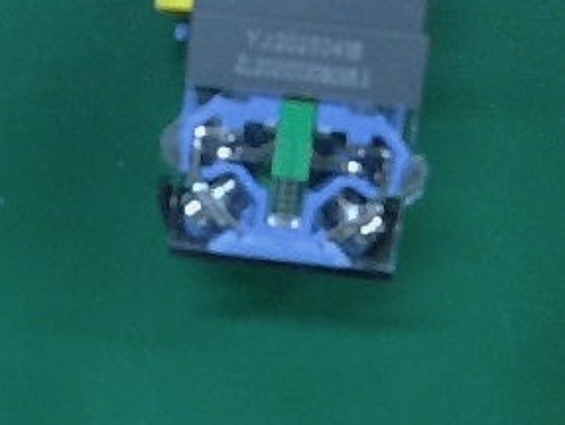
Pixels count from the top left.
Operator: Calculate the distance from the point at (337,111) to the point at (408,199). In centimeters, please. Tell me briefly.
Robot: Approximately 1.7cm.
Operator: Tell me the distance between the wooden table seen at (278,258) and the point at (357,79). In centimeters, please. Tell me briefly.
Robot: There isn't a wooden table in this view.
